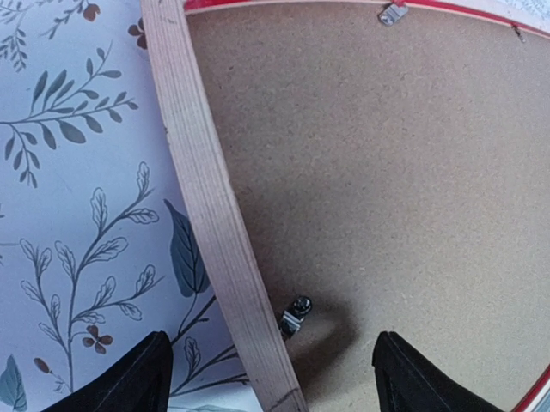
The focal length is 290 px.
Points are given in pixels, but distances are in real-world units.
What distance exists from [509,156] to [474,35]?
7.9cm

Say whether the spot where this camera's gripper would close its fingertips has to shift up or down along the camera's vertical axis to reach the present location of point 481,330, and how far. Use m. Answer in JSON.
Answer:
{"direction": "down", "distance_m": 0.021}

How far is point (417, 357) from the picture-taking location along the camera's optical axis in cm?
7.1

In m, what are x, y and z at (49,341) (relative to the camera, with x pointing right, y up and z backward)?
(-0.089, -0.056, -0.085)

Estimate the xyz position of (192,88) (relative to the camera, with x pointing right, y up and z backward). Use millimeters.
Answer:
(-23, 33, -78)

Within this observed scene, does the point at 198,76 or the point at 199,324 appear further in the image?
the point at 199,324

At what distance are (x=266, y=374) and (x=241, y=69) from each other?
0.105 meters

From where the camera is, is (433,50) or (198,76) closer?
(198,76)

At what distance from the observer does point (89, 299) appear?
9.1 cm

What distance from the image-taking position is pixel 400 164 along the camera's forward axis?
11.4 cm

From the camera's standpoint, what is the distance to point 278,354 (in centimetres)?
8.1

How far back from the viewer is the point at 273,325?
81 millimetres

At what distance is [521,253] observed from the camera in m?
0.135

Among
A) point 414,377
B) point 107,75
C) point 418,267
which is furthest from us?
point 418,267

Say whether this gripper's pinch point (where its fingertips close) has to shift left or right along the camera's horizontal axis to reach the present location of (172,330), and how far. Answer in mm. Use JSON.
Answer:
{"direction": "left", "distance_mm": 38}

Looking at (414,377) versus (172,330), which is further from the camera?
(172,330)

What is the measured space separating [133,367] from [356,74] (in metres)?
0.131

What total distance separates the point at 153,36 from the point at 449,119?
13.2cm

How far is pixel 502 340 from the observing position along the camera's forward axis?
0.131m

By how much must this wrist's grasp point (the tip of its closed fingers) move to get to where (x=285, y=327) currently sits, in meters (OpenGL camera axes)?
(0.004, 0.007, -0.005)

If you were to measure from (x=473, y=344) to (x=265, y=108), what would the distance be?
0.163 metres

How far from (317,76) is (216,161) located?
0.189ft

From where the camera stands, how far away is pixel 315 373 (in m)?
0.103

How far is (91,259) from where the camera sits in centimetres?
9.2

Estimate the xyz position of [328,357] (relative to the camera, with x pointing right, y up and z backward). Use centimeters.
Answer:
(2.3, -6.2, -10.5)

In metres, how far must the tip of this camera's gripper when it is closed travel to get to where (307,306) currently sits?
0.020

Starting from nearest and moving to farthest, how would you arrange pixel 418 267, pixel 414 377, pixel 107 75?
pixel 414 377
pixel 107 75
pixel 418 267
